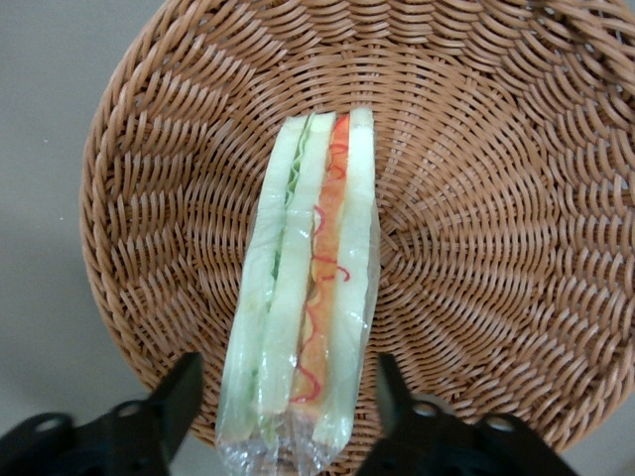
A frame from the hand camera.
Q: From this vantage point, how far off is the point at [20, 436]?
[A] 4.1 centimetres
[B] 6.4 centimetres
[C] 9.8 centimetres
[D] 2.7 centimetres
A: [C]
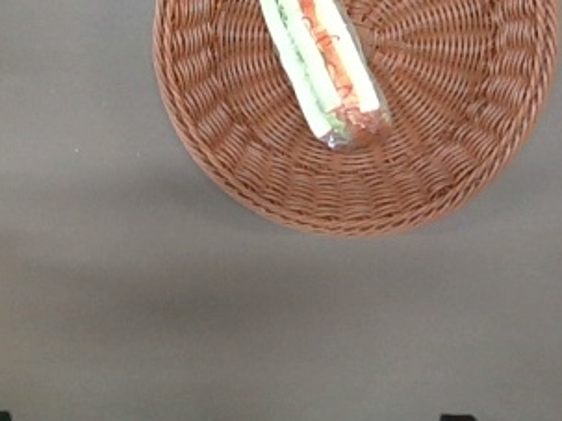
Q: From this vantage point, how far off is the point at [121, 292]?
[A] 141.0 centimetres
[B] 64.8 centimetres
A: [B]
